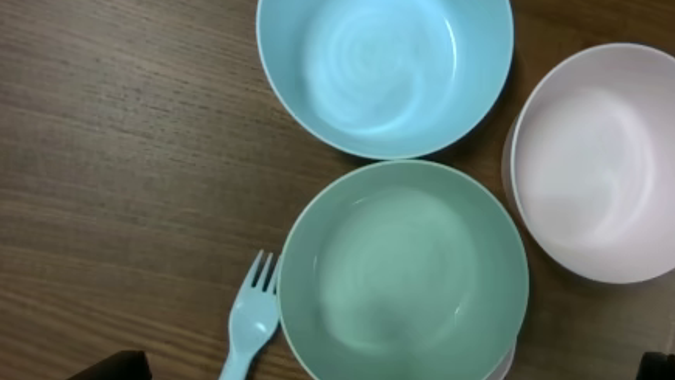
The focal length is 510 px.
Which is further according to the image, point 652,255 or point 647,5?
point 647,5

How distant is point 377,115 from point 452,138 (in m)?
0.056

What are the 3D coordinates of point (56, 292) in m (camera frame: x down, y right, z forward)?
(0.053, -0.143, 0.275)

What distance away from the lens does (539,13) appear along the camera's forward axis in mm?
280

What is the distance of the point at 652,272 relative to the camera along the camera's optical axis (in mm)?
235

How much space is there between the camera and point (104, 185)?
10.84 inches

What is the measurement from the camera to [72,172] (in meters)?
0.275

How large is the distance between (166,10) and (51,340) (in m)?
0.182

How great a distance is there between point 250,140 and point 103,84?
0.080m

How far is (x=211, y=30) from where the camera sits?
276 millimetres

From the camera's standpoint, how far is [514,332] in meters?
0.231

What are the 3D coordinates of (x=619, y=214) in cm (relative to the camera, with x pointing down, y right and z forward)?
(1.5, 16.6, 27.9)

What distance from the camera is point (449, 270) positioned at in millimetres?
277

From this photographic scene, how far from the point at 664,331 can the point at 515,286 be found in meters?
0.125

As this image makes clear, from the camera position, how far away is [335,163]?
0.278 meters

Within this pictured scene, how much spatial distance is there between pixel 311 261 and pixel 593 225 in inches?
6.46

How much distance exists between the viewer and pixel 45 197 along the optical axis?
275 millimetres

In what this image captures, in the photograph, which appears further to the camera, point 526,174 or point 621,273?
point 526,174

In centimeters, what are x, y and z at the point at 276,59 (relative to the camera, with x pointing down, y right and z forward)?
(-6.3, -2.8, 25.1)

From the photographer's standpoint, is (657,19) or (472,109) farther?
(657,19)
